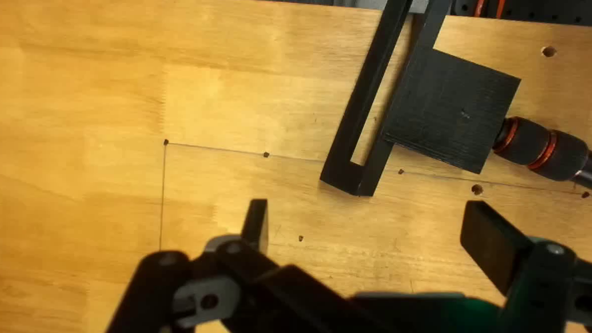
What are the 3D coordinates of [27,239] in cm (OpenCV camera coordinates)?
(-28.7, 7.8, 39.4)

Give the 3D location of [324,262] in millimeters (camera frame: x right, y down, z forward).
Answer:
(28, 93, 354)

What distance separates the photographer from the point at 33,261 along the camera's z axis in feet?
1.298

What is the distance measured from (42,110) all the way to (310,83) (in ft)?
0.917

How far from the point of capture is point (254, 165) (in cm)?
35.5

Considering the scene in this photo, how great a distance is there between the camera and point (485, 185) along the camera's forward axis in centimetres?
32.9

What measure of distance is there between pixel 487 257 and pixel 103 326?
0.398 m

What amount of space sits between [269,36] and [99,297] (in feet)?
1.055

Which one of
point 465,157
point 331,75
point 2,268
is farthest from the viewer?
point 2,268

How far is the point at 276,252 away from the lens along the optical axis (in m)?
0.359

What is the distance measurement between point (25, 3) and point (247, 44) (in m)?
0.235

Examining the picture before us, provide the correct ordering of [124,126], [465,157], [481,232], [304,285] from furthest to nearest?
[124,126] > [465,157] > [481,232] > [304,285]

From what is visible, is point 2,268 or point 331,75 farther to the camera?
point 2,268

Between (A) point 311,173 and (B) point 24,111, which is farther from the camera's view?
(B) point 24,111

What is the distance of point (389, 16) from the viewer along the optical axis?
0.316 metres

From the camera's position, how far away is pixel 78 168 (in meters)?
0.379

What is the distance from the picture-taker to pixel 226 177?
14.17 inches

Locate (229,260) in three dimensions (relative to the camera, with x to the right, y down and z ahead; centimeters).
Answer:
(-2.0, 2.8, 10.9)

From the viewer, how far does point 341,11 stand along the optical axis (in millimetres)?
333

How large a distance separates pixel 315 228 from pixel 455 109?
0.163 meters

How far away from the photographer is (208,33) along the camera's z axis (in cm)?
35.1

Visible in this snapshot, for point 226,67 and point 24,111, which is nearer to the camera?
point 226,67
